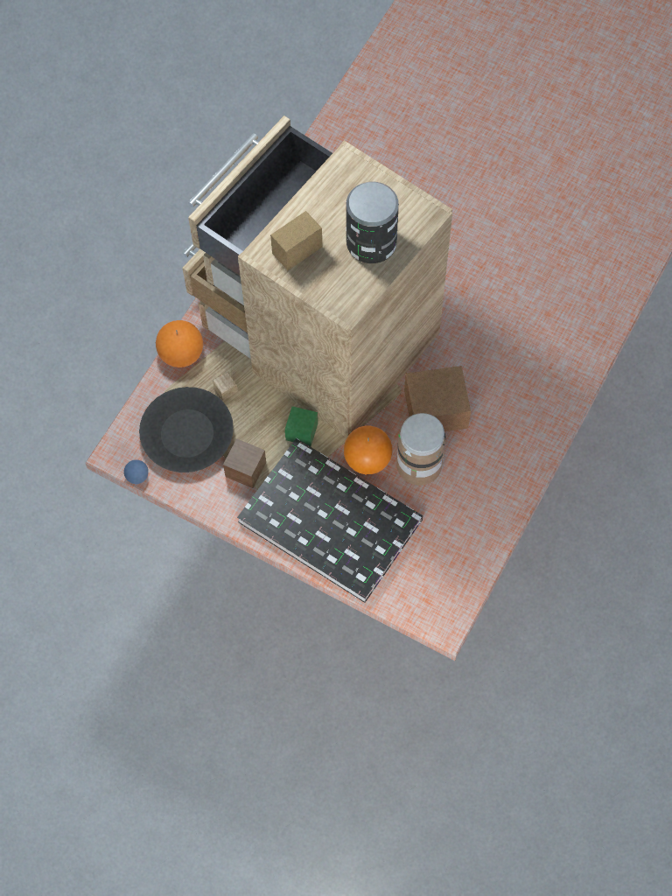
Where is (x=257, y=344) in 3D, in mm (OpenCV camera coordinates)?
(-126, -167, 2511)

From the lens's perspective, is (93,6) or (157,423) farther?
(93,6)

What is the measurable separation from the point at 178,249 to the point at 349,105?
774mm

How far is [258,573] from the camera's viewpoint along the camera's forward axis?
3.189m

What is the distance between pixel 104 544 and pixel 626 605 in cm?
107.1

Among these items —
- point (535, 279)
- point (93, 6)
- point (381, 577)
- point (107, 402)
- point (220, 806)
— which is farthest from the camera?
point (93, 6)

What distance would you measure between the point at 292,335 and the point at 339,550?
354 mm

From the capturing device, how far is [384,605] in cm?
246.3

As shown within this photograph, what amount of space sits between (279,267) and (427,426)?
14.26 inches

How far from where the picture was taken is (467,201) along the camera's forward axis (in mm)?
2764

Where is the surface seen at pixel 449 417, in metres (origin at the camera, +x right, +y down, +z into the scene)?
(0.184, -0.049, 2.535)

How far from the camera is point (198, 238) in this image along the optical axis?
2369 millimetres

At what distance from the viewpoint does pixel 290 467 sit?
2535 mm

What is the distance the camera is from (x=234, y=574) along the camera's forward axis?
125.54 inches

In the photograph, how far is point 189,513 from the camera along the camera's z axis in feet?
8.298

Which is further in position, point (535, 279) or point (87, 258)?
point (87, 258)

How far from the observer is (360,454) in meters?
2.496
